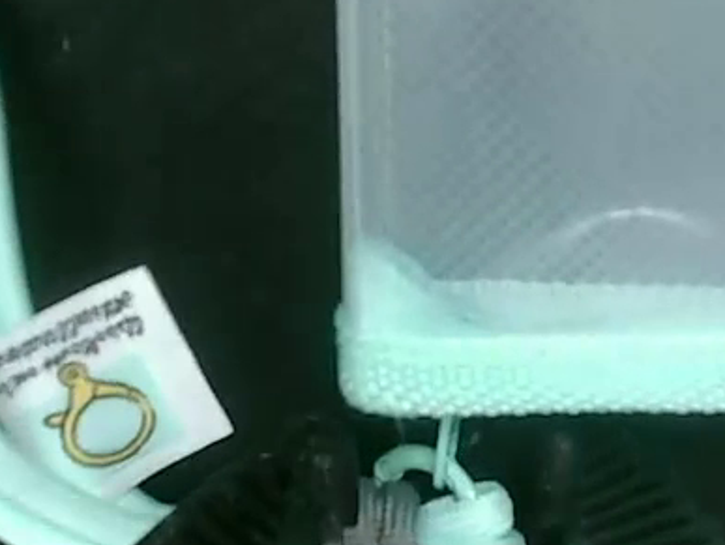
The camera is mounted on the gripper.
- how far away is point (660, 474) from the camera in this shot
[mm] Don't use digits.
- one hundred six millimetres
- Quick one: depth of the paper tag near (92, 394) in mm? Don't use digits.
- one hundred twenty-seven millimetres
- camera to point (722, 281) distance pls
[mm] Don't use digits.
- one hundred sixteen millimetres
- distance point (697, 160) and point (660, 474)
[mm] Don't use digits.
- forty-two millimetres
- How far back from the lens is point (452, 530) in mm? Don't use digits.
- one hundred fourteen millimetres
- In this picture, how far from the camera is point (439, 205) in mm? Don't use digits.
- one hundred seventeen millimetres
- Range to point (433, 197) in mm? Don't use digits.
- one hundred seventeen millimetres
